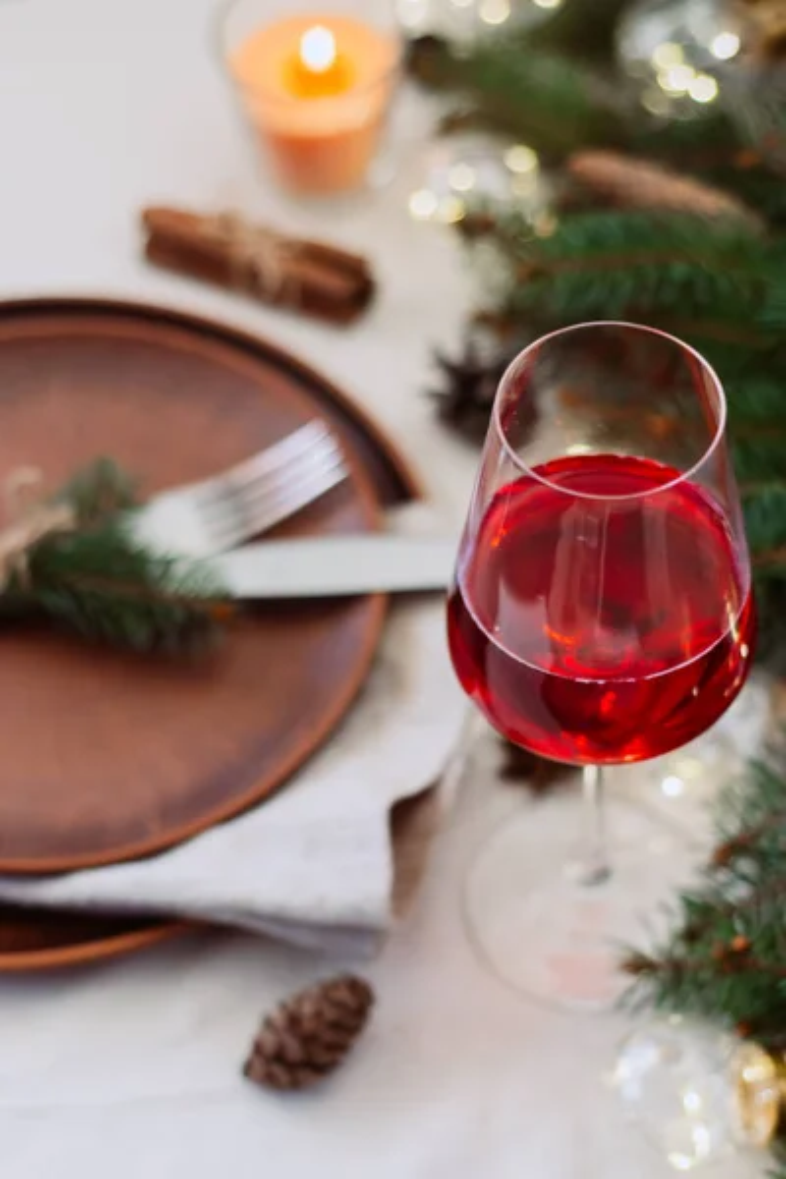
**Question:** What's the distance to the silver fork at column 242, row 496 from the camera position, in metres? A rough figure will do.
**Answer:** 0.89

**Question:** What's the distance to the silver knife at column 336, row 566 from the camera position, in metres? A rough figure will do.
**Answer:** 0.86

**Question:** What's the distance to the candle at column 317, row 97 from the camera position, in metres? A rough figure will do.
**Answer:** 1.00

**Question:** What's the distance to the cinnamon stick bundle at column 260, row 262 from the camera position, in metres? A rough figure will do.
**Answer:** 0.96

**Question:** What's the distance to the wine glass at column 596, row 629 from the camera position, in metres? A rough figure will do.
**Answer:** 0.74

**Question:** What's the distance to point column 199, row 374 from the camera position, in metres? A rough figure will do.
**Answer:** 0.93

